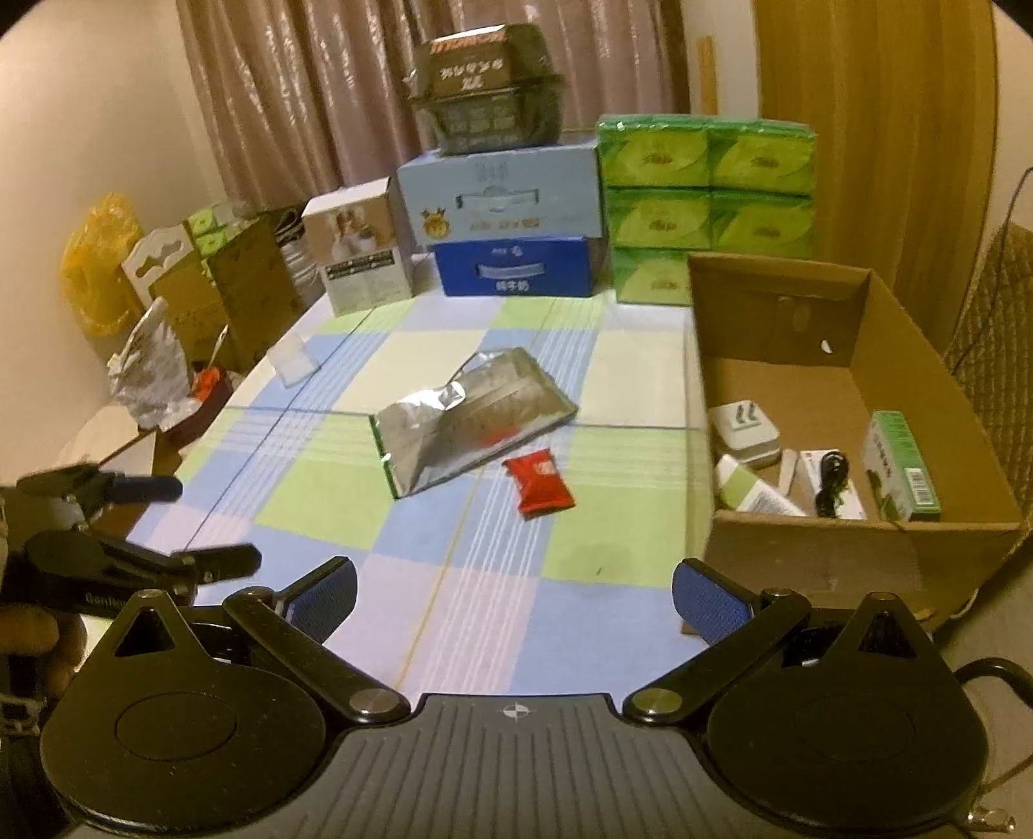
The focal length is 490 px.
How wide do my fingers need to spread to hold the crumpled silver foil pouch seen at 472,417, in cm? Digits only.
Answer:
8.4
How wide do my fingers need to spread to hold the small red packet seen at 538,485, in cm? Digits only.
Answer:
4.0
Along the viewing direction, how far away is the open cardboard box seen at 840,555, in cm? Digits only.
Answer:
21.0
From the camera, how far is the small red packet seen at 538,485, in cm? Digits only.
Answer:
40.6
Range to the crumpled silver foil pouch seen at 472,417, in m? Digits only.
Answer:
0.440
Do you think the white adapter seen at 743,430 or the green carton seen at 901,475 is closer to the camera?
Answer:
green carton
